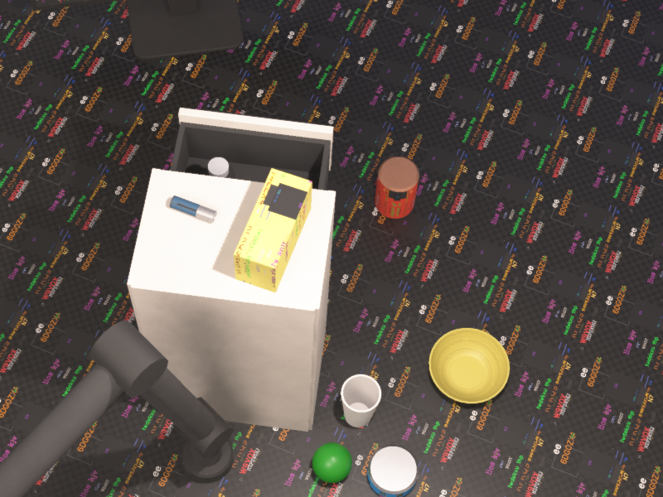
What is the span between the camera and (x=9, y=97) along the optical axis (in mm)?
2472

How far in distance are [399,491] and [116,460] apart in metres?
0.48

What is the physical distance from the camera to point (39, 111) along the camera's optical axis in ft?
8.07

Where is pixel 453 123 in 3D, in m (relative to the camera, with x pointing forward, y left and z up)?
(2.479, -0.237, 0.244)

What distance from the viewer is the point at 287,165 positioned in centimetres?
196.0

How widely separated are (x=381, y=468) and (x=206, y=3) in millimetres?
1028

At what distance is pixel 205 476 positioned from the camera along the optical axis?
211.2cm

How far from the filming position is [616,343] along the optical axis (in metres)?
2.28

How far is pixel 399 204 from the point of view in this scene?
2325 millimetres

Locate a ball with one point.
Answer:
[331, 462]

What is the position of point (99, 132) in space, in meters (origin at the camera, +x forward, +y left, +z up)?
(2.443, 0.443, 0.223)

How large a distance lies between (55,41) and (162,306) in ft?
3.12

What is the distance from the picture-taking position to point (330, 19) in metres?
2.58

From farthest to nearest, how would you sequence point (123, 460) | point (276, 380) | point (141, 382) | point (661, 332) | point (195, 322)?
1. point (661, 332)
2. point (123, 460)
3. point (276, 380)
4. point (195, 322)
5. point (141, 382)

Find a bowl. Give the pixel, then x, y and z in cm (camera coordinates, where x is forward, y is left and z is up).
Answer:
[469,365], at (224.7, -24.3, -20.6)

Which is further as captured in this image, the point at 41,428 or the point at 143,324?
the point at 143,324

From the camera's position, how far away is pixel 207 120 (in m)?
1.89

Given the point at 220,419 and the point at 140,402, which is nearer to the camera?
the point at 220,419

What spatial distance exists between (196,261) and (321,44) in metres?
0.92
